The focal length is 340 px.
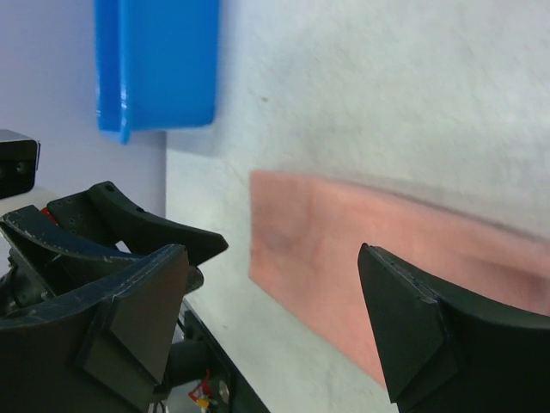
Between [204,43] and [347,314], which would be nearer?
[347,314]

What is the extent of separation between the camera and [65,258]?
8.36 inches

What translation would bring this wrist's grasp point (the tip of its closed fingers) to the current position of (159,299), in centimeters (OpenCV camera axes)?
(-3.6, 1.4, -3.3)

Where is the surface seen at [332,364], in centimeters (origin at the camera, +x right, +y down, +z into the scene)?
(5.0, 13.5, 28.7)

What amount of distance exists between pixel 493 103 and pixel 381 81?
3.12 inches

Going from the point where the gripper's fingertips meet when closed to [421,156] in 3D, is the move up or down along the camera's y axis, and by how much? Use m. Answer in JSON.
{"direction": "up", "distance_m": 0.049}

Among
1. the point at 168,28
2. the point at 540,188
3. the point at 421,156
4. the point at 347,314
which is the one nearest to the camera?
the point at 540,188

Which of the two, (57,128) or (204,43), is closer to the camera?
(204,43)

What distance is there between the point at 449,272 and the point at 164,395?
1.511ft

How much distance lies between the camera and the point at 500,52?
0.169 metres

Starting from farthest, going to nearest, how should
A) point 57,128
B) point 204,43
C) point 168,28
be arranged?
point 57,128 → point 204,43 → point 168,28

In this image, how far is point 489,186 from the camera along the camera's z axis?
17.6cm

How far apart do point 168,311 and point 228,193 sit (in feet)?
1.079

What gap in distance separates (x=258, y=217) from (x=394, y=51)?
19.1cm

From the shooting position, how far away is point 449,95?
193mm

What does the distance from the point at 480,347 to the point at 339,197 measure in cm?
18.9

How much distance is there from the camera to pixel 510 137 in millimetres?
167

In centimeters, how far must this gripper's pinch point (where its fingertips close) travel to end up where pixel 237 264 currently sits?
29.4

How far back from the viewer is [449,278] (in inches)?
7.15

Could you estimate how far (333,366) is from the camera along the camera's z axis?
11.26 inches

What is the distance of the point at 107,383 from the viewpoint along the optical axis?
0.081 m

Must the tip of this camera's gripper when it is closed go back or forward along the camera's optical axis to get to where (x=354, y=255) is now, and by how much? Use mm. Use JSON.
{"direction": "forward", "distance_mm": 91}

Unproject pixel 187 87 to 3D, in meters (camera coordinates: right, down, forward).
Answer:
(-0.113, -0.156, 0.446)

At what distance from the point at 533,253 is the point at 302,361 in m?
0.230

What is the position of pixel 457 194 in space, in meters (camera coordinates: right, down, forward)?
(0.105, -0.006, 0.191)

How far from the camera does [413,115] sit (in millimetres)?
212

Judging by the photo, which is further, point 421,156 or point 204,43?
point 204,43
